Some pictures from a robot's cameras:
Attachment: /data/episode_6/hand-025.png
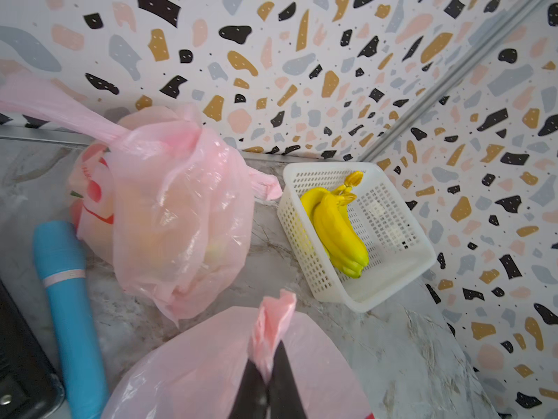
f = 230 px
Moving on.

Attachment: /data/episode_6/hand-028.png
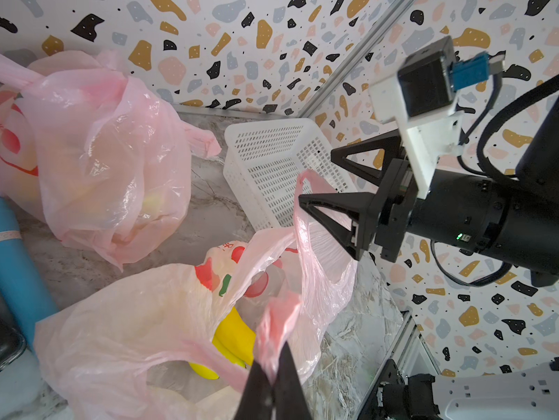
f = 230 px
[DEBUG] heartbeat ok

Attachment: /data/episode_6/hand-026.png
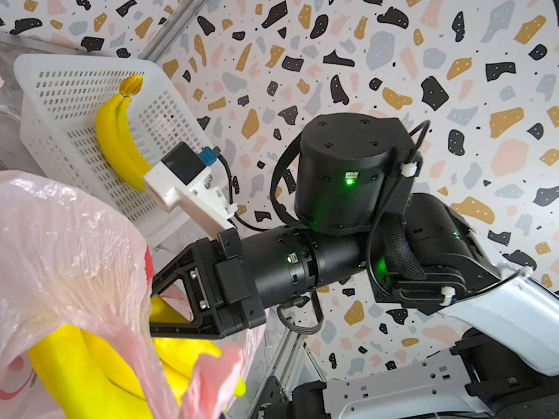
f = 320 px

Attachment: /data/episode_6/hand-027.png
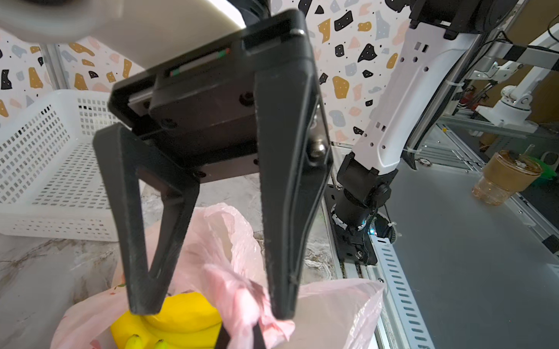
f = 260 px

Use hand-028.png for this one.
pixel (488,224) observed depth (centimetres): 17.4
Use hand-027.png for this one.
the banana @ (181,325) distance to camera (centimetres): 26.2
